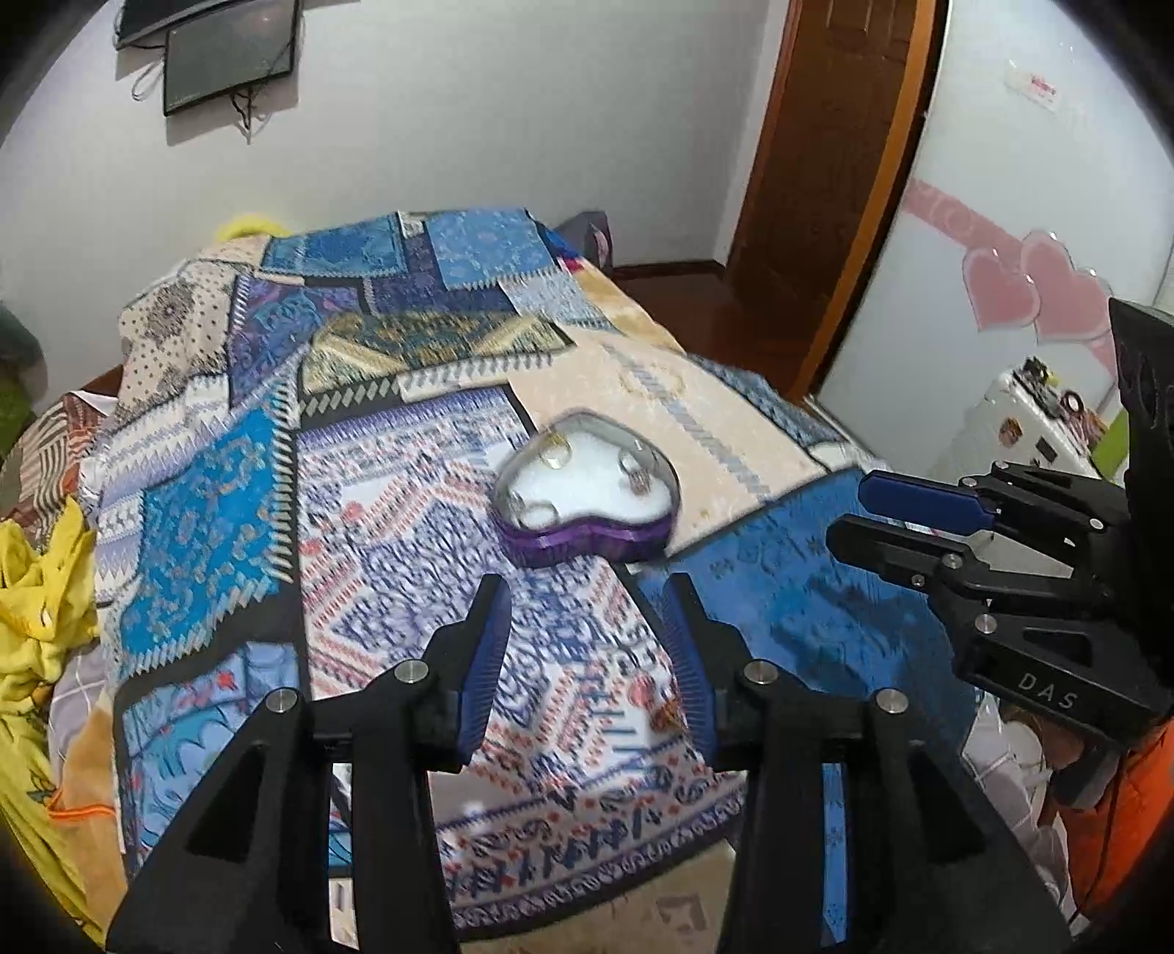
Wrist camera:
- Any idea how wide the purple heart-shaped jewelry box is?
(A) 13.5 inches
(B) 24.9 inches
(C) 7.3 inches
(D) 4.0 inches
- D
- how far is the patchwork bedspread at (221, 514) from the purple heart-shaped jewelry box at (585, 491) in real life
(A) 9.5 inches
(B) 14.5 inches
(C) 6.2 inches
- A
